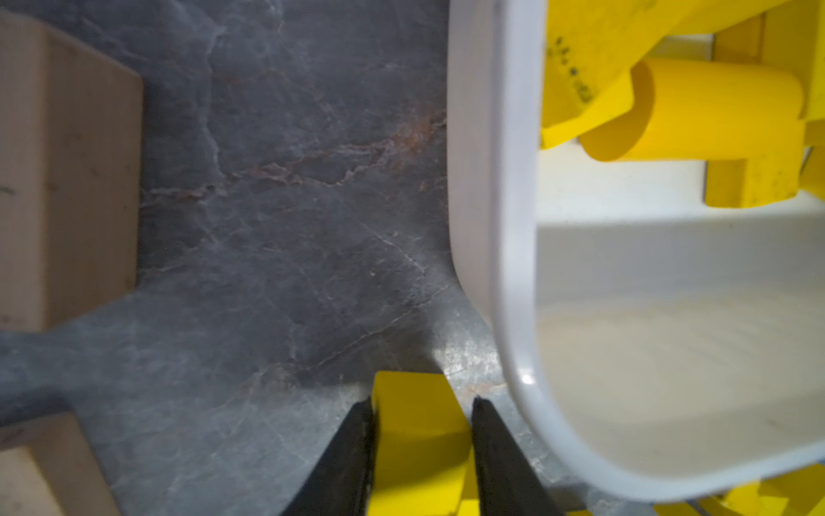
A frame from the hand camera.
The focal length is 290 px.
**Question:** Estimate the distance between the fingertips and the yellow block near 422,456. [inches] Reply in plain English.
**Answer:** Measured at the fingertips, my distance to the yellow block near 422,456 is 0.4 inches.

